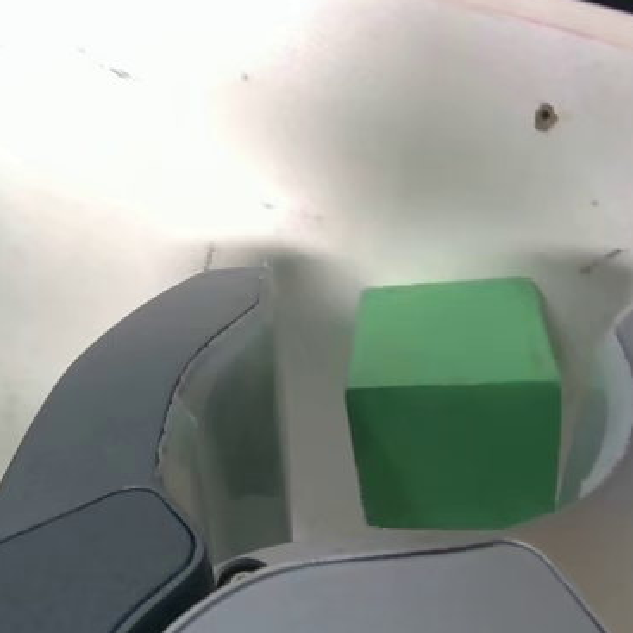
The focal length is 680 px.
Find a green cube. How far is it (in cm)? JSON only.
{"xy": [454, 395], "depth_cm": 12.8}
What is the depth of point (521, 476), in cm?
13.4
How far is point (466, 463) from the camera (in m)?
0.135
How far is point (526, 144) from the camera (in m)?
0.138
